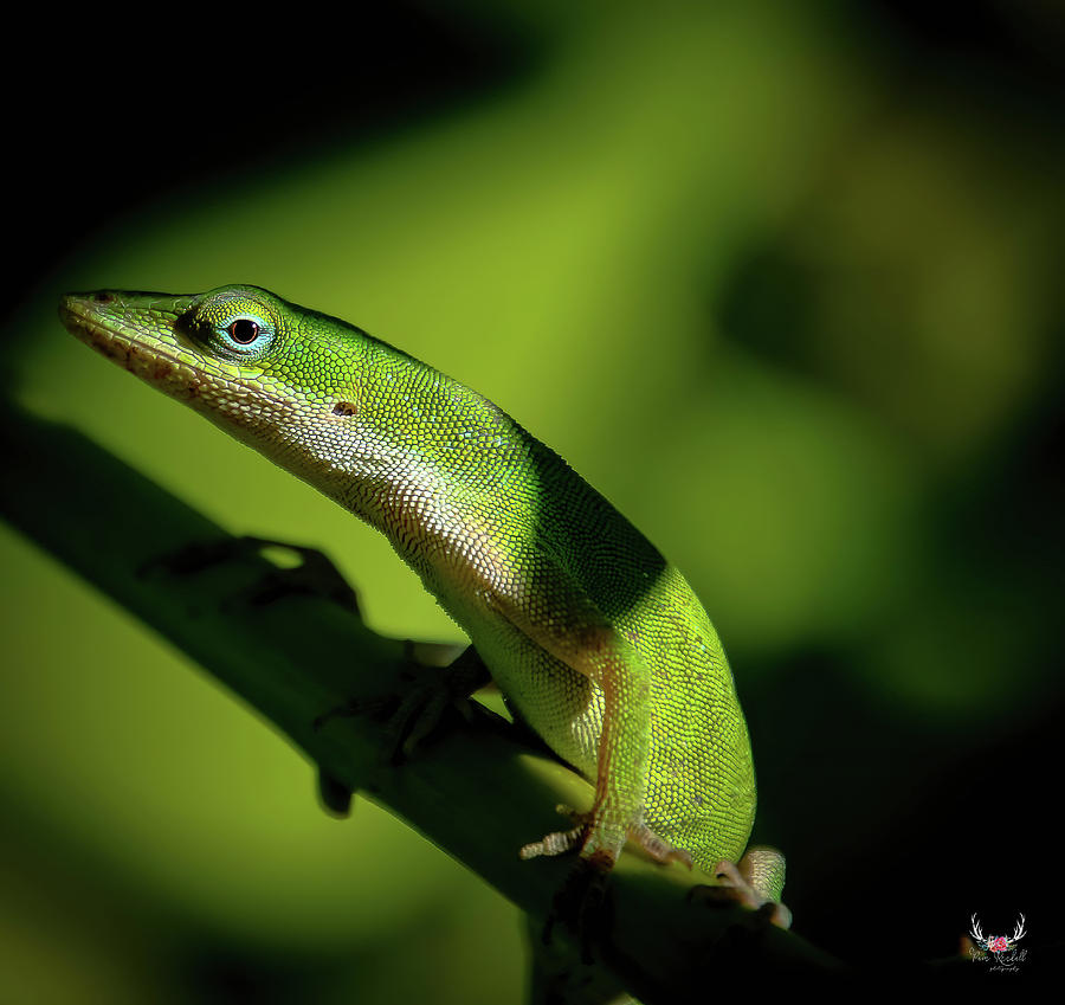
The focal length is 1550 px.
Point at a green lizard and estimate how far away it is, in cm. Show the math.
Position in the image: (486, 558)
Edge pixels: (102, 291), (782, 859)
Apparent span = sqrt((782 - 102)^2 + (859 - 291)^2) = 886 px
True span ≈ 5.2 cm
Distance from the camera = focal length * true span / apparent span = 1550 * 5.2 / 886 = 9.1 cm
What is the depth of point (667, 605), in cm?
9.2
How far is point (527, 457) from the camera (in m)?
0.092
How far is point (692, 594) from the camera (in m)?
0.094
